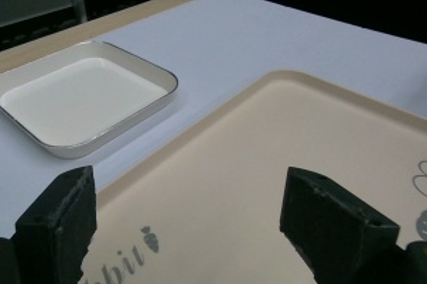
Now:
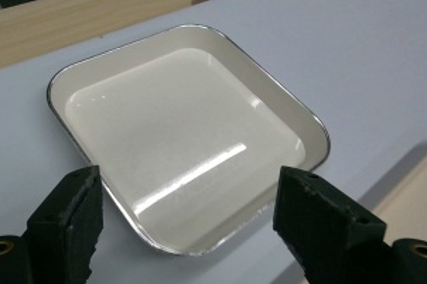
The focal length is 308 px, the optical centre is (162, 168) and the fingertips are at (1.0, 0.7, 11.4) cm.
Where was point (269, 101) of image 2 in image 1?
[142, 73]
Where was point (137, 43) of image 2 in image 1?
[47, 57]
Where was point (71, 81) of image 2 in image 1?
[2, 84]
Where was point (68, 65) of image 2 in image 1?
out of view
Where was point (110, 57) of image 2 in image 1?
[29, 67]
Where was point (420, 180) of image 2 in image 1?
[253, 98]
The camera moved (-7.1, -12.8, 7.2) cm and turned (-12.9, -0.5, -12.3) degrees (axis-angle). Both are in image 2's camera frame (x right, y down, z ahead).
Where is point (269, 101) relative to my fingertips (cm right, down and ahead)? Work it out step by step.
Same point in image 1: (142, 73)
Lens distortion: small
With the camera's turn undone = (142, 73) rotated by (12.9, 0.5, 12.3) degrees = (174, -12)
Shift in y = -12 - 101 = -113 px
Pixels from centre = -12 - 168 = -180 px
Depth = (focal length * move down - pixels from centre * move ahead) / shift = (308 * (-12.8) - (-180) * 7.2) / (-113) = (-3942.4 - (-1296)) / (-113) = -2646.4 / (-113) = 23.4 cm
Right of the camera = (x - centre x) * depth / focal length = (269 - 162) * 23.4 / 308 = 8.1 cm
Down from the camera = (y - centre y) * depth / focal length = (101 - 168) * 23.4 / 308 = -5.1 cm
From the fingertips = (right, down, depth) - fingertips = (8.1, -5.1, 23.4) - (1.0, 0.7, 11.4) = (7.1, -5.8, 12.0) cm
Would the fingertips close on that exact spot? no
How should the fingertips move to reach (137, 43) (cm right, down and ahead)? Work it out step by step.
Same point in image 1: (47, 57)
Lens distortion: small
With the camera's turn undone = (47, 57) rotated by (12.9, 0.5, 12.3) degrees = (73, -55)
Shift in y = -55 - 43 = -98 px
Pixels from centre = -55 - 168 = -223 px
Depth = (focal length * move down - pixels from centre * move ahead) / shift = (308 * (-12.8) - (-223) * 7.2) / (-98) = (-3942.4 - (-1605.6)) / (-98) = -2336.8 / (-98) = 23.8 cm
Right of the camera = (x - centre x) * depth / focal length = (137 - 162) * 23.8 / 308 = -1.9 cm
Down from the camera = (y - centre y) * depth / focal length = (43 - 168) * 23.8 / 308 = -9.7 cm
From the fingertips = (right, down, depth) - fingertips = (-1.9, -9.7, 23.8) - (1.0, 0.7, 11.4) = (-2.9, -10.4, 12.4) cm
Would the fingertips close on that exact spot? no
